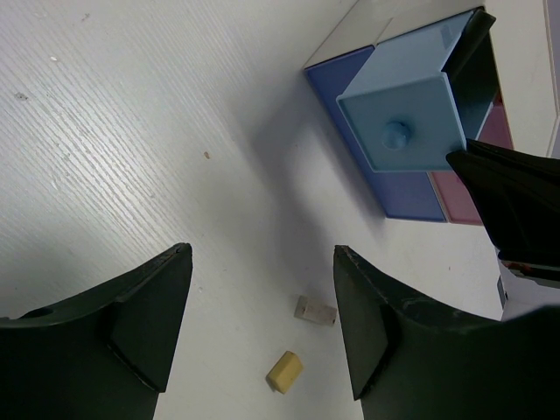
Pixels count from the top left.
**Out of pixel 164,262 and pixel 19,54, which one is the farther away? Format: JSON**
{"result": "pixel 19,54"}

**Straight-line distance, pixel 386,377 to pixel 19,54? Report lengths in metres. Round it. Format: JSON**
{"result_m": 0.23}

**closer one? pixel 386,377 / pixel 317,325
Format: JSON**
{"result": "pixel 386,377"}

